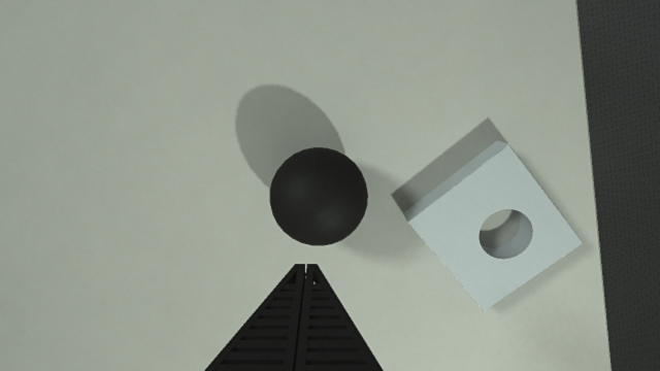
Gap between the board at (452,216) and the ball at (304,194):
3.0 cm
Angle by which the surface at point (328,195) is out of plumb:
68 degrees
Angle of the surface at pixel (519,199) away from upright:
90 degrees
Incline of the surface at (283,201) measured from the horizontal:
41 degrees
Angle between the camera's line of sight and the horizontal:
76 degrees
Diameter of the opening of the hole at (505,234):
3.3 cm
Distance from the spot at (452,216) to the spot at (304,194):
9.8 cm
